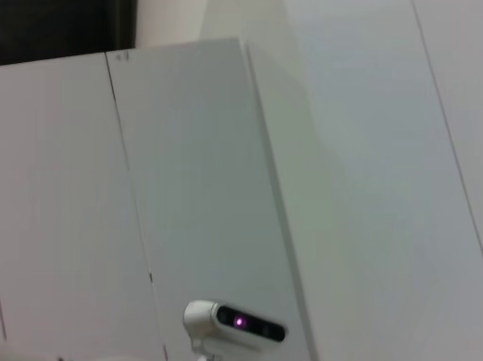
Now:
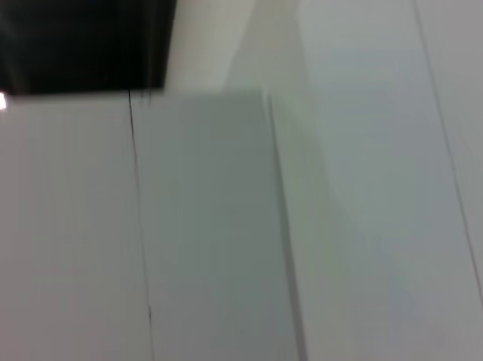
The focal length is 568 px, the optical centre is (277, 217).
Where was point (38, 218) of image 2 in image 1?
[26, 181]
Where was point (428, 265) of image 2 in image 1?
[417, 191]
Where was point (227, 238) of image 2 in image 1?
[216, 189]
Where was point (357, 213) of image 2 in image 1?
[344, 150]
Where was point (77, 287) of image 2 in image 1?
[72, 246]
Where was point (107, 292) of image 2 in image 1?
[103, 249]
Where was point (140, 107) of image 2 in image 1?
[118, 61]
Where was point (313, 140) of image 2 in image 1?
[296, 84]
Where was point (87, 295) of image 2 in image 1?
[82, 253]
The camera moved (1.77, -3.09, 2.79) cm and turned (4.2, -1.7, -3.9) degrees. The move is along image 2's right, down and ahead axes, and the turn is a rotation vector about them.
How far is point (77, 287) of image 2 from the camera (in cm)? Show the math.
Same point in image 1: (72, 246)
Lens distortion: small
Without the rotation = (72, 246) rotated by (-4.2, 1.7, 3.9) degrees = (87, 274)
Shift in y = 274 - 287 = -13 px
Pixels from centre = 274 - 217 = 57 px
Depth = (focal length * move down - pixels from centre * move ahead) / shift = (568 * (-3.09) - 57 * 2.79) / (-13) = (-1755.12 - 159.03) / (-13) = -1914.15 / (-13) = 147.2 cm
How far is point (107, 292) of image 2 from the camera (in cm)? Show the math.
Same point in image 1: (103, 249)
Lens distortion: small
Without the rotation = (103, 249) rotated by (-4.2, 1.7, 3.9) degrees = (117, 279)
Shift in y = 279 - 292 = -13 px
Pixels from centre = 279 - 217 = 62 px
Depth = (focal length * move down - pixels from centre * move ahead) / shift = (568 * (-3.09) - 62 * 2.79) / (-13) = (-1755.12 - 172.98) / (-13) = -1928.1 / (-13) = 148.3 cm
